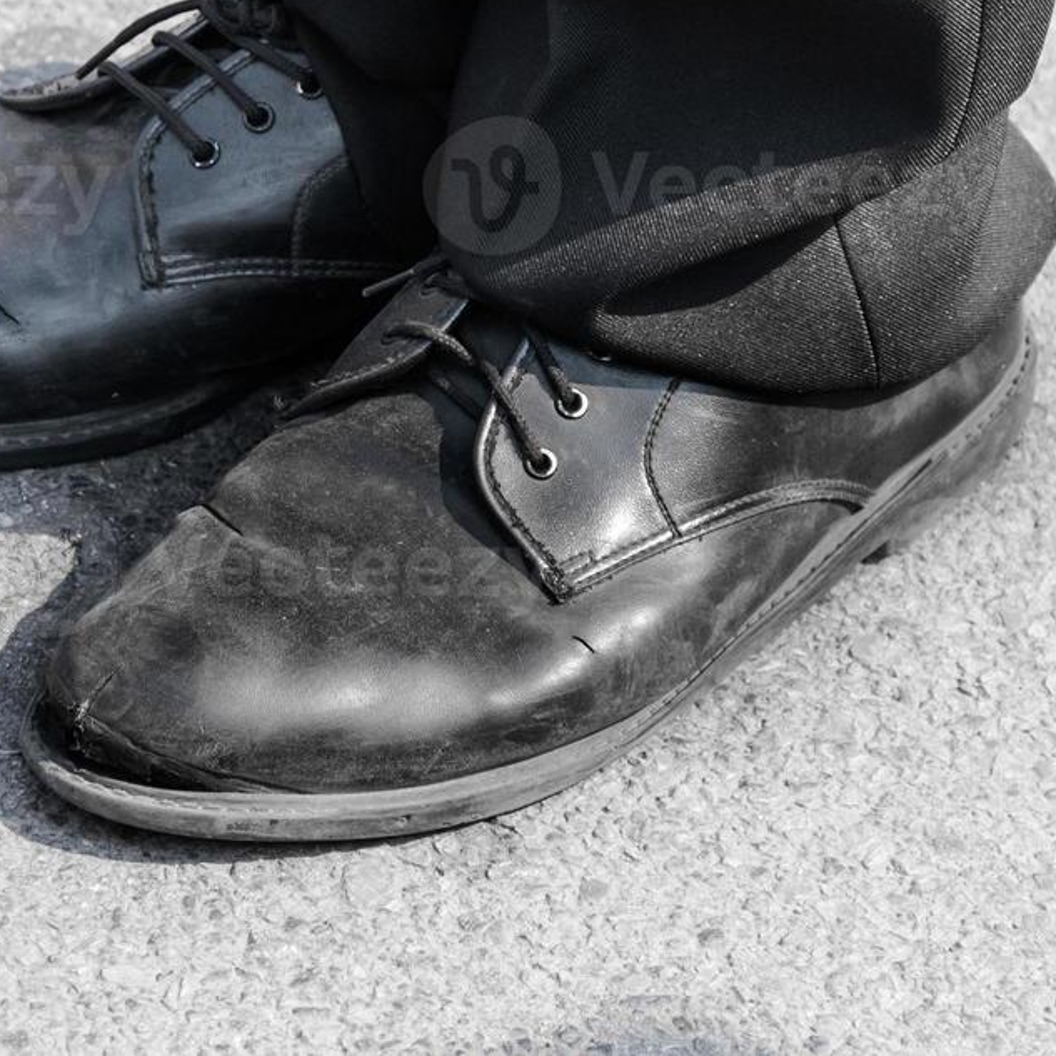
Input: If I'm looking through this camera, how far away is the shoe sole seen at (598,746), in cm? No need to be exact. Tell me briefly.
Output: Maybe 94 centimetres.
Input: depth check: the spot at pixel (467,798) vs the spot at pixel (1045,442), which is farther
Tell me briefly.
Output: My answer is the spot at pixel (1045,442).
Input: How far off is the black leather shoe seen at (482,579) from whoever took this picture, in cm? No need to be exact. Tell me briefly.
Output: The camera is 93 centimetres from the black leather shoe seen at (482,579).
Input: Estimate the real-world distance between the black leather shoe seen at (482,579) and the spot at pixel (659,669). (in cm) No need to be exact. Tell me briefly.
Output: My estimate is 5 centimetres.
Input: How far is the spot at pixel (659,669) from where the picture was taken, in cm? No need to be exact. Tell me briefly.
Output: Roughly 94 centimetres.
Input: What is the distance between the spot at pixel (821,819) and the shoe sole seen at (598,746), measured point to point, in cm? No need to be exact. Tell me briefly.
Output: My estimate is 6 centimetres.
